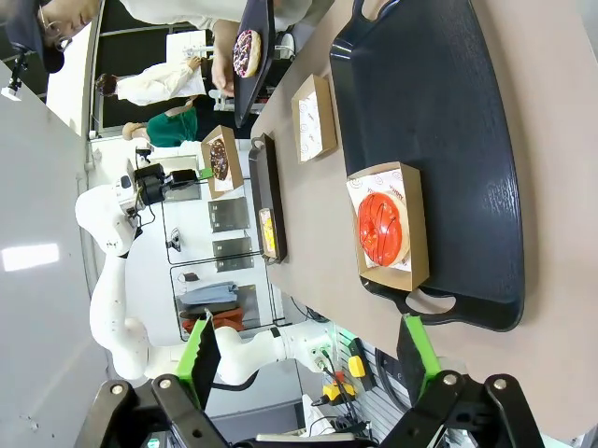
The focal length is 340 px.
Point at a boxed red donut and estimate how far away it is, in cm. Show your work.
Location: (385, 191)
Edge pixels: (381, 164), (396, 287)
Apparent span = √((396 - 381)² + (287 - 164)²) = 124 px
Real span ≈ 14.7 cm
Depth = focal length · real span / apparent span = 340 · 14.7 / 124 = 40.3 cm
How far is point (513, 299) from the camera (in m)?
0.259
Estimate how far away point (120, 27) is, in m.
3.819
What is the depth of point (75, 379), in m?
2.695
